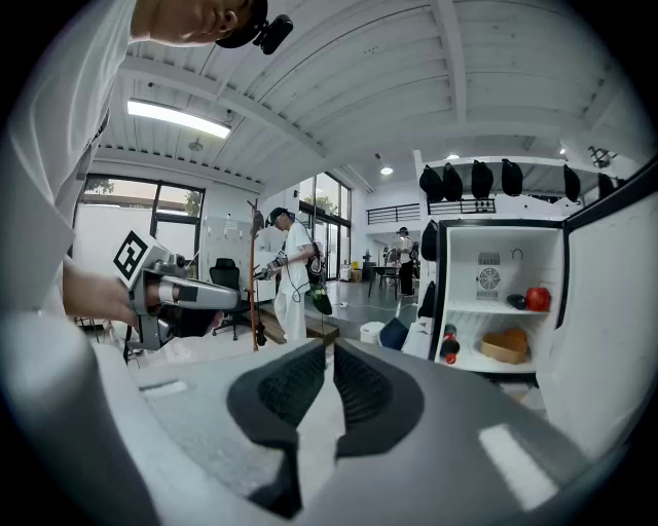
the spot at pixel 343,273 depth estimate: 536.6 cm.
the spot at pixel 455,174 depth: 79.3 cm.
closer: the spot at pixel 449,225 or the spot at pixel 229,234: The spot at pixel 449,225.
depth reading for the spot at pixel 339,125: 164.5 cm.
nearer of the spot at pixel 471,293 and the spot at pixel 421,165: The spot at pixel 471,293.
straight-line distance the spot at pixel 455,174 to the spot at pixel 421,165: 26.9 cm.
